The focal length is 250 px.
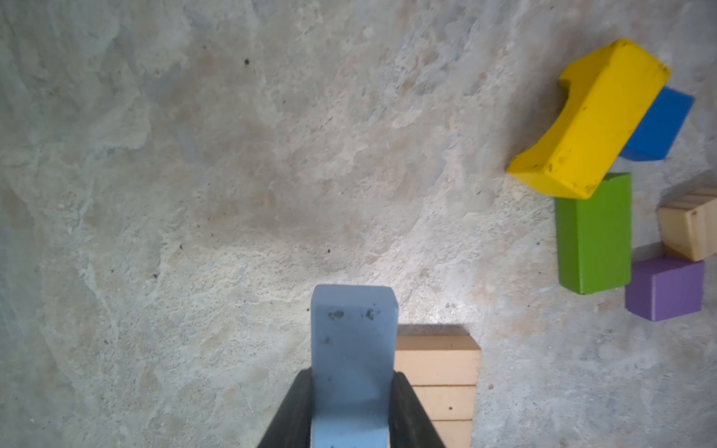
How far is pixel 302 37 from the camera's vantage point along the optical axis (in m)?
0.130

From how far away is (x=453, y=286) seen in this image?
6.30 inches

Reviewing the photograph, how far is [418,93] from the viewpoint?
136mm

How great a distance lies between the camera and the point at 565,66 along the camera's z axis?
0.133 meters

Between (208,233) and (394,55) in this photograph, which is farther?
(208,233)

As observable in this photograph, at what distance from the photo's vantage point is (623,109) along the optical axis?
11.1 cm

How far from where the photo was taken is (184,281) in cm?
15.9

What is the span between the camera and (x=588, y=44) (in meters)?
0.131

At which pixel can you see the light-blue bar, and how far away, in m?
[351,341], 0.082 m

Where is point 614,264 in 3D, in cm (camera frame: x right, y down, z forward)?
(15.2, 1.3, 14.1)

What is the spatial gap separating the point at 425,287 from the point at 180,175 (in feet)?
0.526

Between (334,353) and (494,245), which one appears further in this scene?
(494,245)

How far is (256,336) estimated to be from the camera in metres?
0.167

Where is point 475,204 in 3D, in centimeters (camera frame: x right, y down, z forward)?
(7.8, -1.9, 14.9)

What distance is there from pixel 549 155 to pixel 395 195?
0.242 ft

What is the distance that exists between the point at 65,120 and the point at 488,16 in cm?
23.3

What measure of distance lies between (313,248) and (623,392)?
0.785 feet

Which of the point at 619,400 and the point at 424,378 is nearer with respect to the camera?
the point at 424,378
